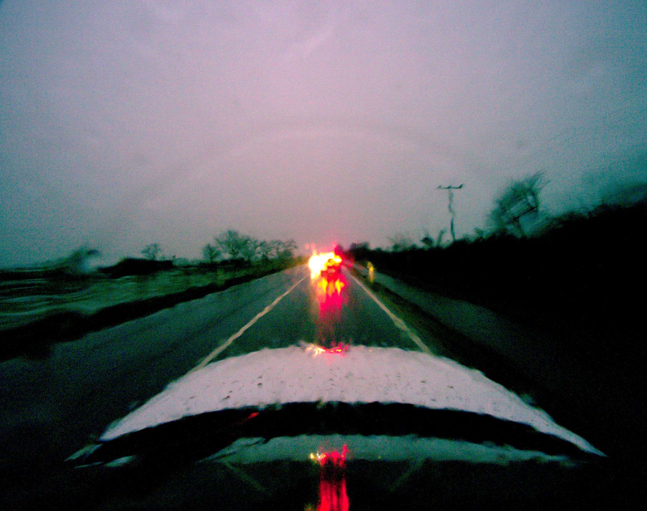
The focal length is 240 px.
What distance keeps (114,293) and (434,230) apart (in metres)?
24.9

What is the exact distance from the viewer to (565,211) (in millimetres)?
6821

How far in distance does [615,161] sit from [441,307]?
5047 millimetres

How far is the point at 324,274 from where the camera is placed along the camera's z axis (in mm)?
20467

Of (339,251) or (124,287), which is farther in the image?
(124,287)

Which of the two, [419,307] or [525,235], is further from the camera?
[525,235]

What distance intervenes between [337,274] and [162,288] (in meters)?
15.4

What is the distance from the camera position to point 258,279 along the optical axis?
693 inches

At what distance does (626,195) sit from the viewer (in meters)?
5.45

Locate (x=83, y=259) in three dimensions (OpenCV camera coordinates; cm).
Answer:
(-3908, 83, 3863)

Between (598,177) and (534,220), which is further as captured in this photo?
(534,220)

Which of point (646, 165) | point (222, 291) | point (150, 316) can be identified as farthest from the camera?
point (222, 291)

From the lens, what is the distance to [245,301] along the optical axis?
8403mm

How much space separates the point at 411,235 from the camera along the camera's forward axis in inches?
923

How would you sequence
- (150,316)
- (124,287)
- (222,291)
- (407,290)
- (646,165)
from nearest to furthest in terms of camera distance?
(646,165) → (150,316) → (407,290) → (222,291) → (124,287)

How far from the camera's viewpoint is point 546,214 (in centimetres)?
793

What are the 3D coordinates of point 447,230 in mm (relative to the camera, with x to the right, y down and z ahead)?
(8120, -1550, 16492)

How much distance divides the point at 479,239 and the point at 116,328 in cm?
5464

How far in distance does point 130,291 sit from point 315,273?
15.1 m

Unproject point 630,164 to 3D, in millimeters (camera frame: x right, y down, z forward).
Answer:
(6451, -1888, 5165)

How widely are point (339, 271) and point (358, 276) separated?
12.3ft

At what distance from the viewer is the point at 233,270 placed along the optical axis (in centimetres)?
2403

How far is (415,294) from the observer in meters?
9.69
